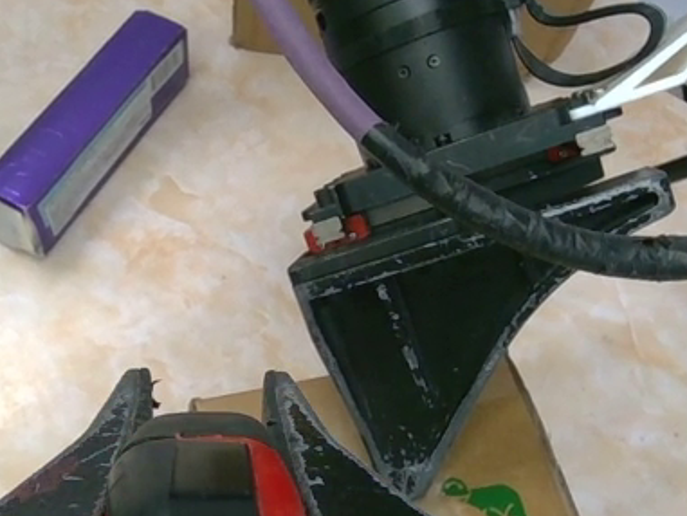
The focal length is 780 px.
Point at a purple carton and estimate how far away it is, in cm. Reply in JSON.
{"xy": [38, 186], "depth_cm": 46.2}
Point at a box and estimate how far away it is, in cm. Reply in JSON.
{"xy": [500, 500], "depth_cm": 24.5}
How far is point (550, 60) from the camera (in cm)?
58.8
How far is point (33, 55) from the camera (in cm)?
58.7
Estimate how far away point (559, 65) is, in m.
0.619
